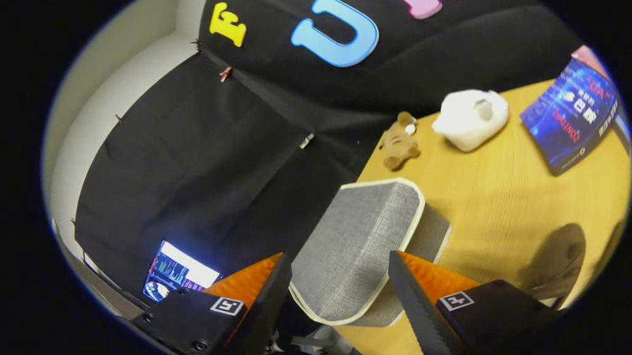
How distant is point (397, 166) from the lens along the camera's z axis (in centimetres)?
64.1

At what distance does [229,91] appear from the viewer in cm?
112.1

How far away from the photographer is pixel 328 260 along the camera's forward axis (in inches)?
11.92

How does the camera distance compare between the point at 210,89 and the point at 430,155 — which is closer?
the point at 430,155

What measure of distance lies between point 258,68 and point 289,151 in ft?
1.976

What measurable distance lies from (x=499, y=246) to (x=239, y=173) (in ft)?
3.754

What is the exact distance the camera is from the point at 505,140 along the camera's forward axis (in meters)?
0.300

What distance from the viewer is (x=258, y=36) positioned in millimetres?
727

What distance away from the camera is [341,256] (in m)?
0.281

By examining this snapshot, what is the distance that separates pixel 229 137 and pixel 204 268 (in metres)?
0.817

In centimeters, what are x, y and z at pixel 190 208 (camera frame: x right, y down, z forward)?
(-70.5, 19.7, 96.9)

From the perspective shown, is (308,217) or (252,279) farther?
(308,217)

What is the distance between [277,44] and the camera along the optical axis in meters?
0.734

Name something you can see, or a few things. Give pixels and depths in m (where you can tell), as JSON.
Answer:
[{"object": "storage box", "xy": [355, 246], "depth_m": 0.267}, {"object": "tabletop", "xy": [514, 202]}]

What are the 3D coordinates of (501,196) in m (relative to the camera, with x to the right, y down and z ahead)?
(0.341, 0.043, 0.257)

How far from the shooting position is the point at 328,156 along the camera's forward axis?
4.043ft

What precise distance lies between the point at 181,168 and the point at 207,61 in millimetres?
905

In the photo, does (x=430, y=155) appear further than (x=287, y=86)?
No
